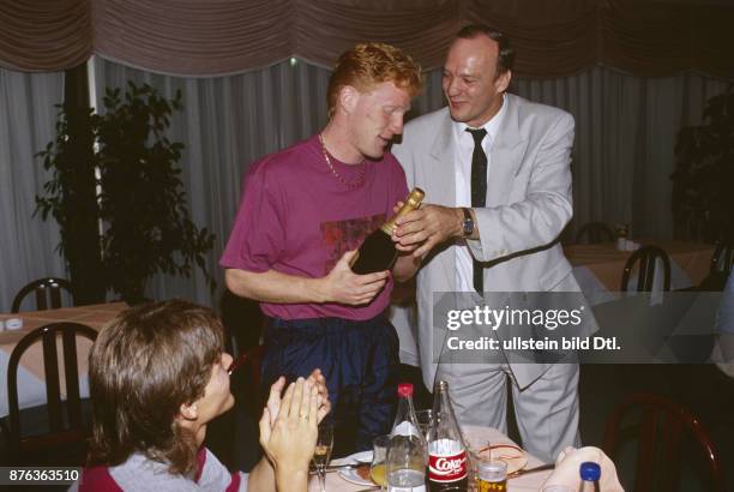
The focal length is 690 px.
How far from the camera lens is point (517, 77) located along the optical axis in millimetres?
6664

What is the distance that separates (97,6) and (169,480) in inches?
172

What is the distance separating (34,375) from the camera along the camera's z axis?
9.96ft

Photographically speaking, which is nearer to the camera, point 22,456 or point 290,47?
point 22,456

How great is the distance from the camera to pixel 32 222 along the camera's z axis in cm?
503

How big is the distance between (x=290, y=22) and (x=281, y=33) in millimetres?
117

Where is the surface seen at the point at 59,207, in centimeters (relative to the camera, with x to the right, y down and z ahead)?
(-209, -26, 468)

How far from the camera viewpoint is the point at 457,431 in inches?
56.6

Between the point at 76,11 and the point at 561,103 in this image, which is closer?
the point at 76,11

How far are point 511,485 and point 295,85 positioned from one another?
4906 mm

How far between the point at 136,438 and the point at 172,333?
8.2 inches

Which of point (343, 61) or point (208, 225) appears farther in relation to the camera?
point (208, 225)

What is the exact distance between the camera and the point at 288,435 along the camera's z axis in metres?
1.27

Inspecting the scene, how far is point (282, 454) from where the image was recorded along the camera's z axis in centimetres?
127

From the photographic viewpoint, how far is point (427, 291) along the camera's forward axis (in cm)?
239

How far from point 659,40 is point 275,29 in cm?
430

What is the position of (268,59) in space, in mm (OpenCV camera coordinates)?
(-790, -1489, 5500)

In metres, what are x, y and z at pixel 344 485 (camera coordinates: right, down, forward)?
(-0.05, 0.53, 1.54)

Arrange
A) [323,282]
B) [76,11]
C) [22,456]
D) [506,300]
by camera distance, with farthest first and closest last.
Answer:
[76,11] > [22,456] > [506,300] > [323,282]

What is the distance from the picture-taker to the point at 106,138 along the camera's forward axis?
15.0 feet

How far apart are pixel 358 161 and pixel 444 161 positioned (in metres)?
0.35

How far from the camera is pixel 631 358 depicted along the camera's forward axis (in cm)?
501

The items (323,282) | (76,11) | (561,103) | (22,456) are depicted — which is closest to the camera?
(323,282)
